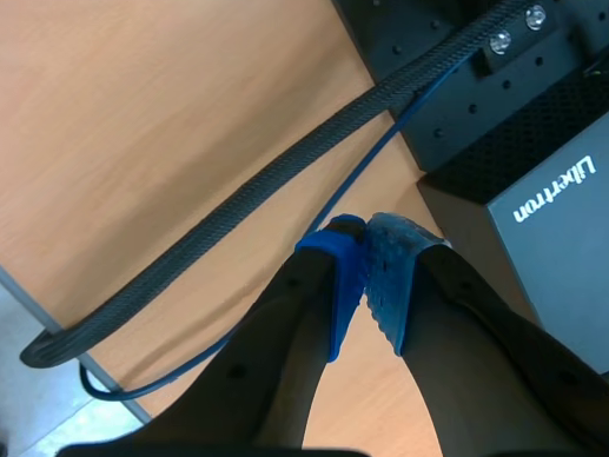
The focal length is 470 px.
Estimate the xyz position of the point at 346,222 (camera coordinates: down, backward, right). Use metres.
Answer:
(-0.002, -0.127, 0.012)

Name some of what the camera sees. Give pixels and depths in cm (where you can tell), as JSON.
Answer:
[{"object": "black box", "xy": [604, 244], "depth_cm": 27.0}, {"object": "braided black cable", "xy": [296, 163]}]

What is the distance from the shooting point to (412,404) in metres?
0.362

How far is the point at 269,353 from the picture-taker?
0.239 feet

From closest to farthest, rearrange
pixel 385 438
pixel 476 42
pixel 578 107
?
pixel 476 42
pixel 578 107
pixel 385 438

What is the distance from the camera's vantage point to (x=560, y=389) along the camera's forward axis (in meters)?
0.063

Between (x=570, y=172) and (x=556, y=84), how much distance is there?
9.7 centimetres

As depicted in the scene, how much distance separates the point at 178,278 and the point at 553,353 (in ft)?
0.802

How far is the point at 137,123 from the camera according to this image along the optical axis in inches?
10.19

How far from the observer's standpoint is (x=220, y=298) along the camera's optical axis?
0.973 ft

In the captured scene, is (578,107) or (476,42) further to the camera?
(578,107)

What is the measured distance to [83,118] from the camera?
25.1 centimetres

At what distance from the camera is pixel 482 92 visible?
302mm

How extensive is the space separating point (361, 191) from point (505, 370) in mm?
239

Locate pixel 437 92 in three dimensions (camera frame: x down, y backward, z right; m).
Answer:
(-0.088, -0.293, 0.086)

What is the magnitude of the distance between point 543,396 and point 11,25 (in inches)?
10.87

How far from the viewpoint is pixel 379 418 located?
1.169 ft

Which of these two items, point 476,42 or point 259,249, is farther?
point 259,249
